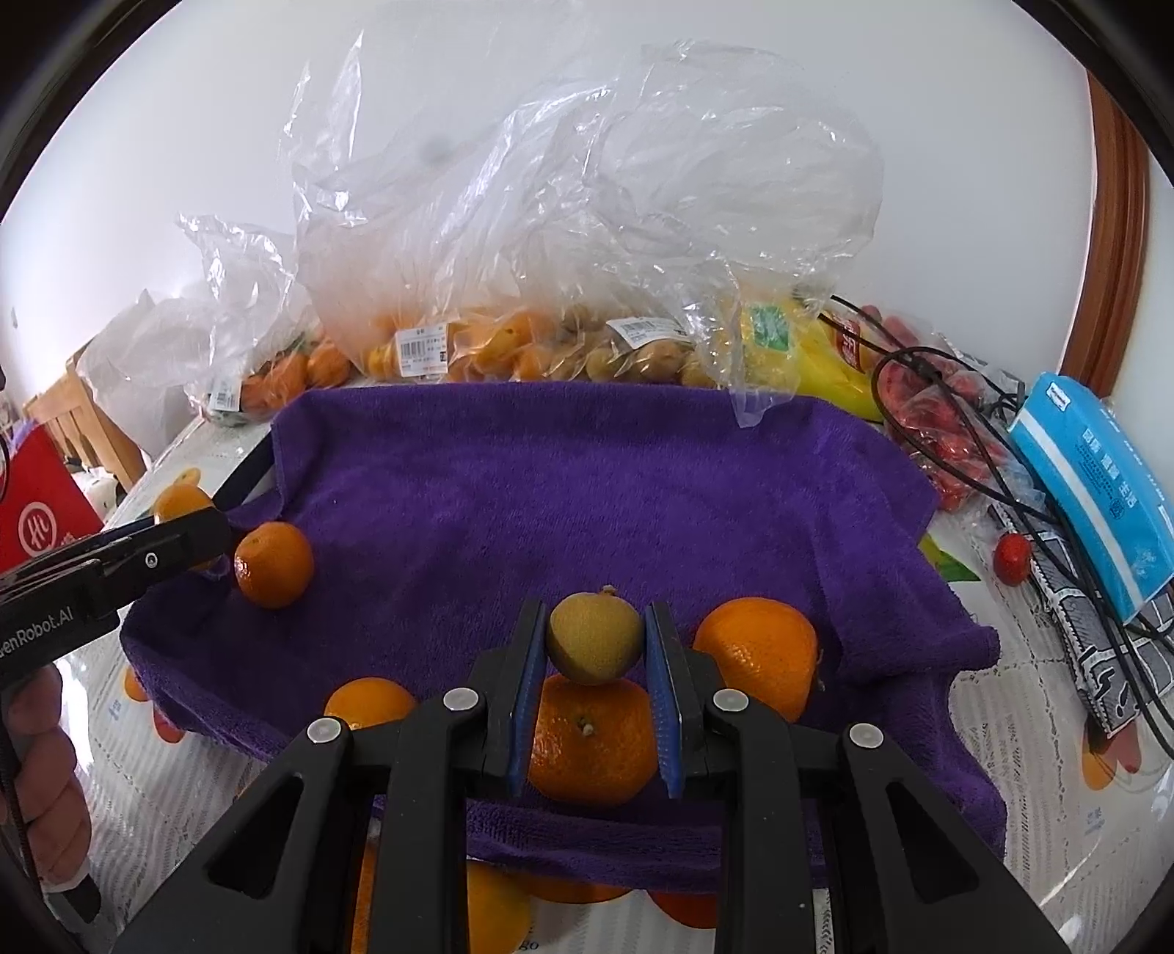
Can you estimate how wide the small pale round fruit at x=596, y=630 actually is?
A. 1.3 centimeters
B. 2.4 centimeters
B.

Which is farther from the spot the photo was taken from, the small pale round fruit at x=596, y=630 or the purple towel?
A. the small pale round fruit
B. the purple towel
B.

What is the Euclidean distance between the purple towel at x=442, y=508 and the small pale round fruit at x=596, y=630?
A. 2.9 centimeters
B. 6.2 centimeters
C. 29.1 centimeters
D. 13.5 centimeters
D.

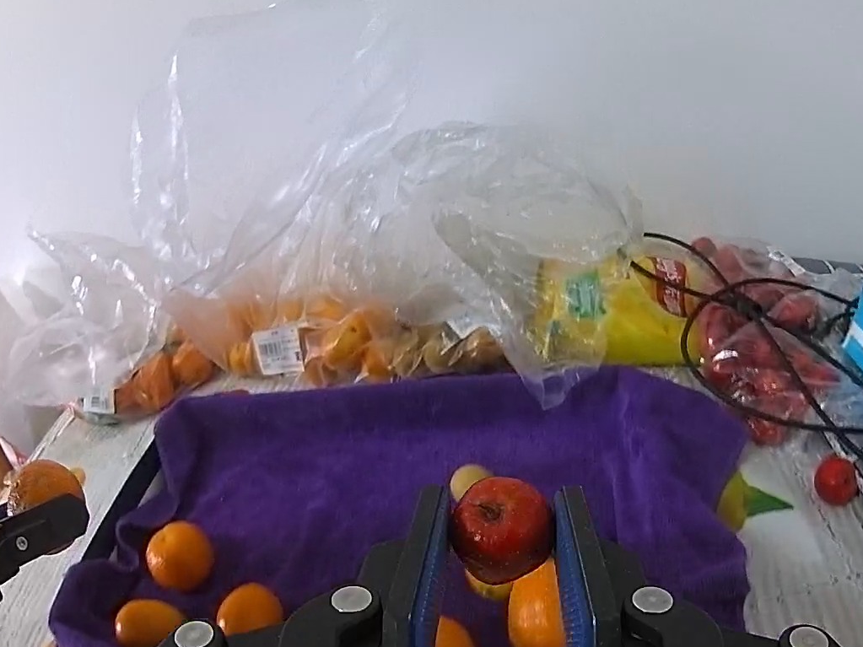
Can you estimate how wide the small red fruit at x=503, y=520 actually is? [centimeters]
2.2 centimeters

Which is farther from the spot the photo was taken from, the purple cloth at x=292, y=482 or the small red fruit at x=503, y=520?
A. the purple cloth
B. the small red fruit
A.

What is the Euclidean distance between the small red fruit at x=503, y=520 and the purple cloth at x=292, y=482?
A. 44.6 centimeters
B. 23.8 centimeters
B.

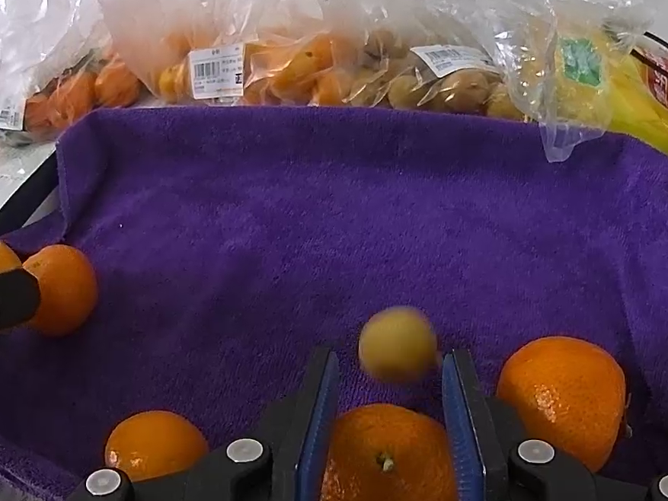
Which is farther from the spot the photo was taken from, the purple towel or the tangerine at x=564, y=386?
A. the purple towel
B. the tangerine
A.

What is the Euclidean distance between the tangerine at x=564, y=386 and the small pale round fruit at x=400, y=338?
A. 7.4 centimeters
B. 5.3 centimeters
B.

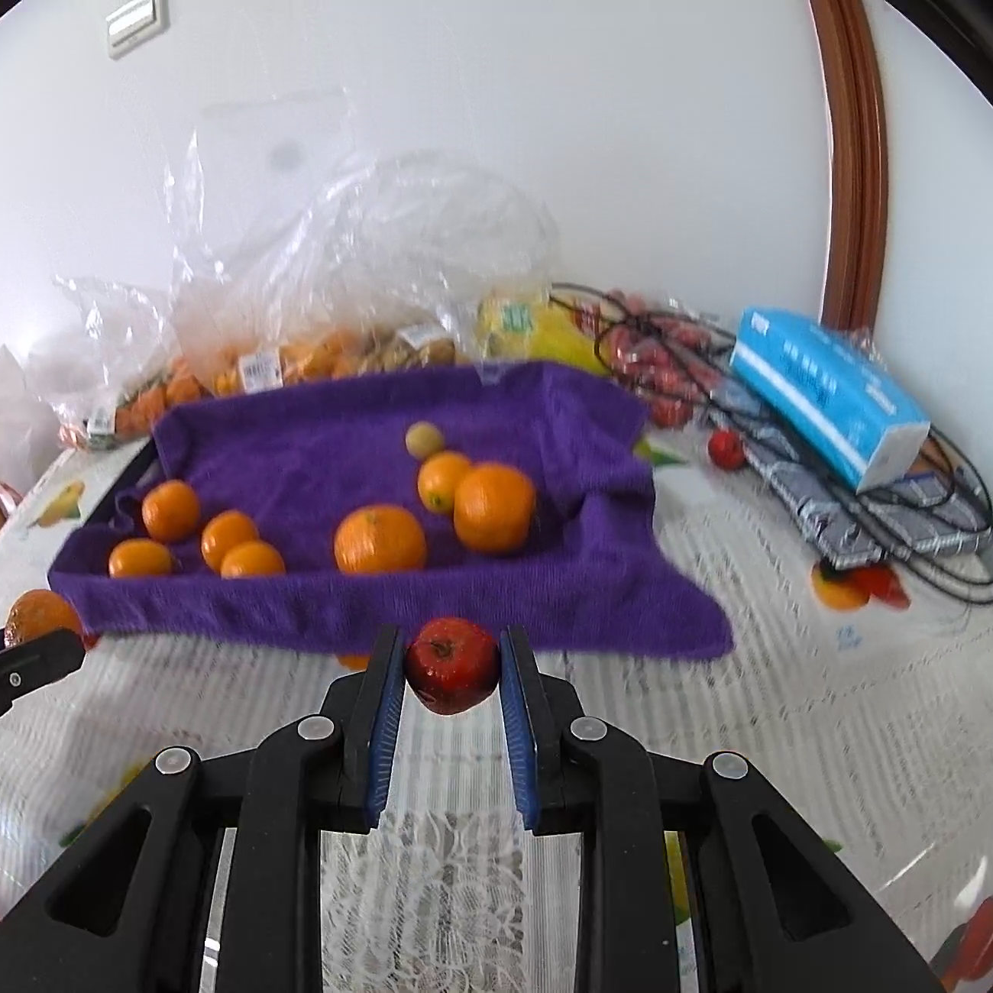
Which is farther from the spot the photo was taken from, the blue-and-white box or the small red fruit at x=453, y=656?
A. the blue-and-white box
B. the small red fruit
A.

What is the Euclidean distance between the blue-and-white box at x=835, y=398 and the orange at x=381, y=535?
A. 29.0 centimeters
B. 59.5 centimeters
A.

